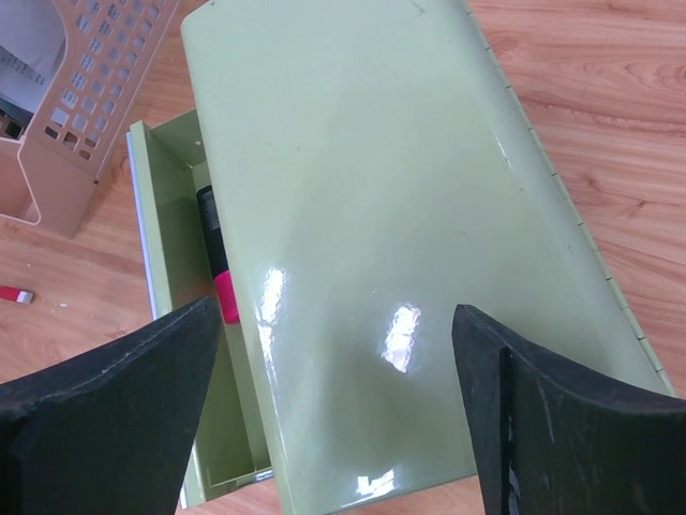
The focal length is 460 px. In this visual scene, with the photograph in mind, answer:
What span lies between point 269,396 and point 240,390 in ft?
0.38

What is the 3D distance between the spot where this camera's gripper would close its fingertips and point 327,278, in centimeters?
4.7

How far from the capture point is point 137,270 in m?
0.45

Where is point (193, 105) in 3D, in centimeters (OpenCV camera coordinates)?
(-15.9, -16.1, 49.0)

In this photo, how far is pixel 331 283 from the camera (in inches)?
7.64

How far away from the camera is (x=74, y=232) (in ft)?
1.57

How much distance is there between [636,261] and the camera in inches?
13.32

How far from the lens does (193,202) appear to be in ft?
1.12

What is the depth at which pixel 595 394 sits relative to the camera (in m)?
0.07

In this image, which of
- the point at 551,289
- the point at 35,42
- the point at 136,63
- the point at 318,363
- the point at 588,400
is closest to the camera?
the point at 588,400

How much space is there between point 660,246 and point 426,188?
0.831 feet

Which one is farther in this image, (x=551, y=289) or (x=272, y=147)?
(x=272, y=147)

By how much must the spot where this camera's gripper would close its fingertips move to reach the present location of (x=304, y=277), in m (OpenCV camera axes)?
(-0.014, -0.009, 0.050)

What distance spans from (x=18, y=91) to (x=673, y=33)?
0.59 meters

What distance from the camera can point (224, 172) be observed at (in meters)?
0.23

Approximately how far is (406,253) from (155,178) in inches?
7.65

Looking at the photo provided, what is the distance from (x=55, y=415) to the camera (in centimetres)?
7.0

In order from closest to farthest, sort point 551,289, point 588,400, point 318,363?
1. point 588,400
2. point 551,289
3. point 318,363

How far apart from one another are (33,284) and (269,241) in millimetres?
386

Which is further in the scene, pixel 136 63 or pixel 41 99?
pixel 136 63

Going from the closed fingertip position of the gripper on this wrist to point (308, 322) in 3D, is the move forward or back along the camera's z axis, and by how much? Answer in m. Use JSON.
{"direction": "forward", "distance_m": 0.045}

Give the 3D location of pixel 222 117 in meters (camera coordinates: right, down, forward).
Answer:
(-0.063, -0.073, 0.242)

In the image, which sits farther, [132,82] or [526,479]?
[132,82]

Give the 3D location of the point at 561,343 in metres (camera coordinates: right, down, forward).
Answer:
(0.076, 0.030, 0.158)

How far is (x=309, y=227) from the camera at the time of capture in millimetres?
205

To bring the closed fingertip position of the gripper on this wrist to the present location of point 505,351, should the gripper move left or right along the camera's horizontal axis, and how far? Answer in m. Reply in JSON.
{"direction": "right", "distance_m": 0.037}

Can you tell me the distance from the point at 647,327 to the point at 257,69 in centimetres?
31.4
